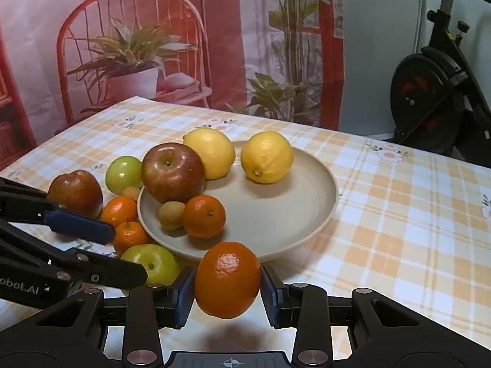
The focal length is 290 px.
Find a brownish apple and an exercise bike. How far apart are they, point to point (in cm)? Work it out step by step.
Brownish apple: at (173, 170), depth ≈ 26.1 cm
Exercise bike: at (439, 107), depth ≈ 90.4 cm
Difference in the image plane ≈ 98.1 cm
Depth difference = 90.4 − 26.1 = 64.3 cm
Distance = √(difference in the image plane² + depth difference²) = √(98.1² + 64.3²) = 117.3 cm
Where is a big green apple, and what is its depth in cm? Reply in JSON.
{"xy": [123, 173], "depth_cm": 30.9}
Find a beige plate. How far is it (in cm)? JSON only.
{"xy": [272, 219], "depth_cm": 27.0}
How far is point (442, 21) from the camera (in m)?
0.73
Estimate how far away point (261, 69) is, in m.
0.81
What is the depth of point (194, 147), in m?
0.30
